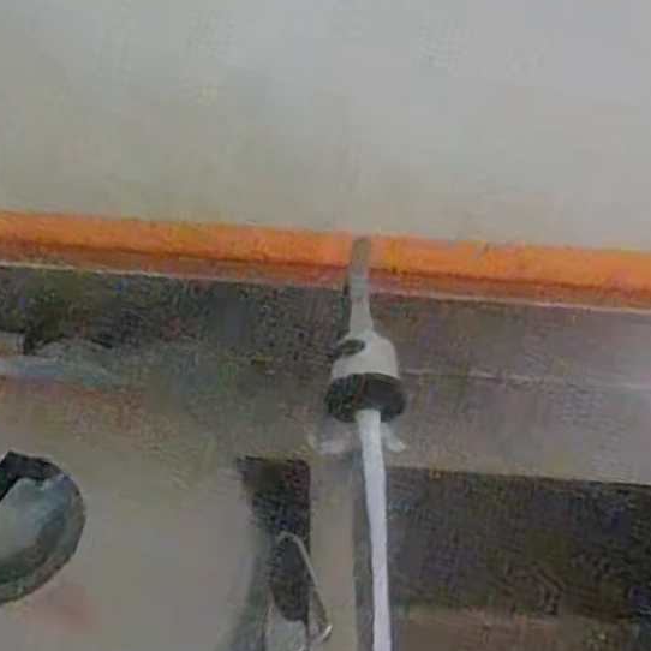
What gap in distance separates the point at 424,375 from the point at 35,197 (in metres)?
0.471

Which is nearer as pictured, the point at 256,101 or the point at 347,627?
the point at 347,627

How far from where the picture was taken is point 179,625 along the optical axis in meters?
0.739

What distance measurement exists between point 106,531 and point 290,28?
1.719 feet

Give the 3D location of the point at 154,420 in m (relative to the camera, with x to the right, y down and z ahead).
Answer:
(-0.176, 0.098, 0.843)

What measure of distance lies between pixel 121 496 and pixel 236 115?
1.305ft

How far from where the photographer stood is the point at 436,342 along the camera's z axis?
967 mm

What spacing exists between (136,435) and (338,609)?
0.273 m

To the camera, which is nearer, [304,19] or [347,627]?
[347,627]

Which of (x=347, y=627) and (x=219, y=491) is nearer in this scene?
(x=347, y=627)

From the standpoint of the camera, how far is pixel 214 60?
0.807 m

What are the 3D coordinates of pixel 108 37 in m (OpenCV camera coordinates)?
(-0.202, -0.268, 0.774)

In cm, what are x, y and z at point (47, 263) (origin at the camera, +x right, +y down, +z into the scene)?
(-29.1, -6.5, 85.9)

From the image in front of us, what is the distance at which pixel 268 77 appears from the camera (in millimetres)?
835

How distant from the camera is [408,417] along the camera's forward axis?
971 mm

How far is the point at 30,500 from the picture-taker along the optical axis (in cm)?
64.8

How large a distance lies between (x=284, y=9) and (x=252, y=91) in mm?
83

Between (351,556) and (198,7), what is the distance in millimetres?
529

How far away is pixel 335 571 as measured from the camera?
0.739m

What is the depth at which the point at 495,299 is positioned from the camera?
960mm

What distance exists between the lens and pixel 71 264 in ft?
2.837
